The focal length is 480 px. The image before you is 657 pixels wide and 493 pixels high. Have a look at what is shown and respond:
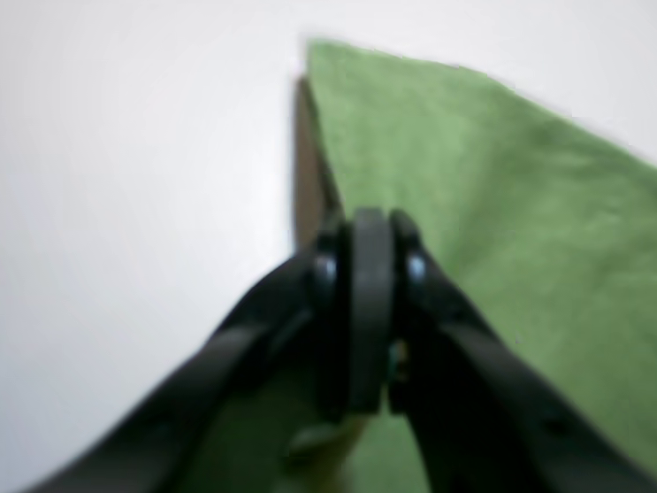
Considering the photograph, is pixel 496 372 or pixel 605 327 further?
pixel 605 327

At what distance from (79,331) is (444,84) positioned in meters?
0.155

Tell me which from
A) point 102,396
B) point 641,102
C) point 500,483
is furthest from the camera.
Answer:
point 641,102

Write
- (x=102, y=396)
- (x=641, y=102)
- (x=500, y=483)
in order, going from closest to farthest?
1. (x=500, y=483)
2. (x=102, y=396)
3. (x=641, y=102)

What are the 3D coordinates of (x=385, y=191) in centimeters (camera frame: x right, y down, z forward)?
(2.1, -2.0, 17.4)

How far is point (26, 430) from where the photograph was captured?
0.450ft

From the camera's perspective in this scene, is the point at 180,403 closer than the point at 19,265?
Yes

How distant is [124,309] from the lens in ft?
0.494

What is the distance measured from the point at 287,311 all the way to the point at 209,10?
0.473ft

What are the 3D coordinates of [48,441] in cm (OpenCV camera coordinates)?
(-7.9, 5.5, 13.7)

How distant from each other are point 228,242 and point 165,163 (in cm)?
3.5

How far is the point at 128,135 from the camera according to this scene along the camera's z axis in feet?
0.552

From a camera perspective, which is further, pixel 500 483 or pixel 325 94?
pixel 325 94

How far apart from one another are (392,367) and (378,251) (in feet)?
0.083

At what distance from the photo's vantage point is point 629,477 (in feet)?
0.173

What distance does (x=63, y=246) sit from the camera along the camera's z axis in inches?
6.08

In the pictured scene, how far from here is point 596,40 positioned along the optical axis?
0.207 metres

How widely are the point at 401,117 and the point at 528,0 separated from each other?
0.085 m

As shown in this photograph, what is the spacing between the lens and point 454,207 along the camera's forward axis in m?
0.175

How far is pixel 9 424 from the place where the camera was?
137 millimetres

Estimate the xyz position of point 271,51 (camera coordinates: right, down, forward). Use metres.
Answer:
(-0.021, -0.072, 0.185)

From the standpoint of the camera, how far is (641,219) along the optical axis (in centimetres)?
18.5
